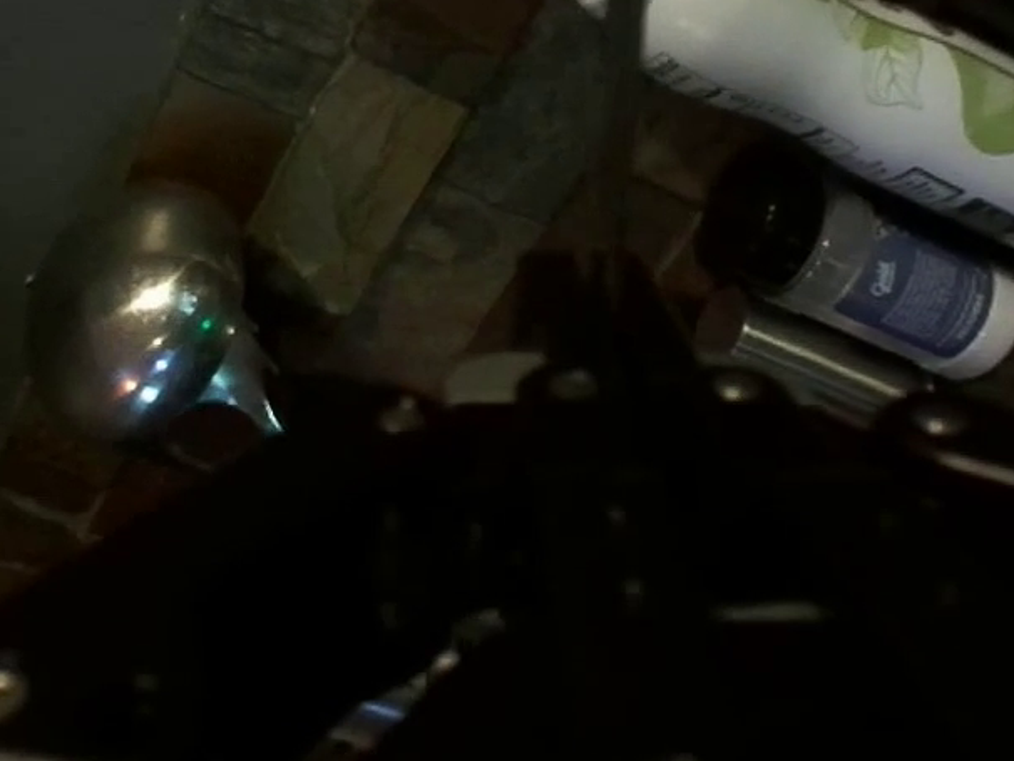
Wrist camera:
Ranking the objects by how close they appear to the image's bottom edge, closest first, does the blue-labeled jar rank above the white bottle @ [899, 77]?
yes

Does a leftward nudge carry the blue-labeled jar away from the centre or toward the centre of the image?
toward the centre

